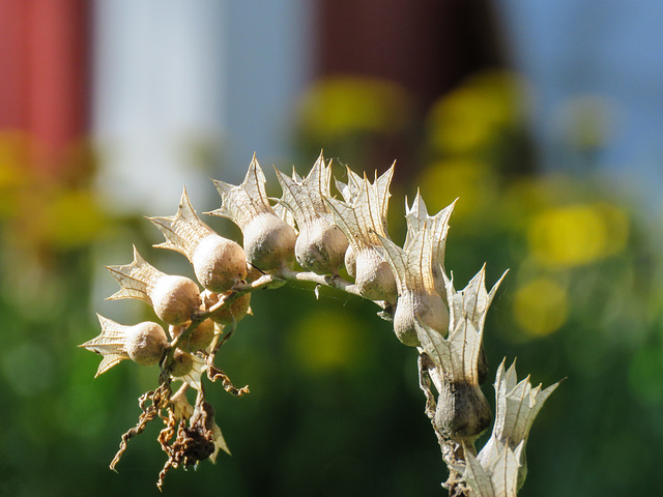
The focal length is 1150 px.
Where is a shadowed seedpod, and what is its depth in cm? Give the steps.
Pixel: (460, 361)
Edge pixels: (456, 438), (483, 268)
Size in pixels = √((483 - 456)² + (438 - 268)²) = 172 px
True size ≈ 3.0 cm
Depth = focal length · true size / size in pixels = 1150 · 3.0 / 172 = 20.1 cm
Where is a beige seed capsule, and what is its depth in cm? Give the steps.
Pixel: (366, 233)
Edge pixels: (355, 175), (374, 299)
Size in pixels = √((374 - 355)² + (299 - 175)²) = 125 px
True size ≈ 2.3 cm
Depth = focal length · true size / size in pixels = 1150 · 2.3 / 125 = 21.2 cm
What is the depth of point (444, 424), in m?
0.198
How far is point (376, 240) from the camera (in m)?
0.214
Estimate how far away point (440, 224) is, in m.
0.207
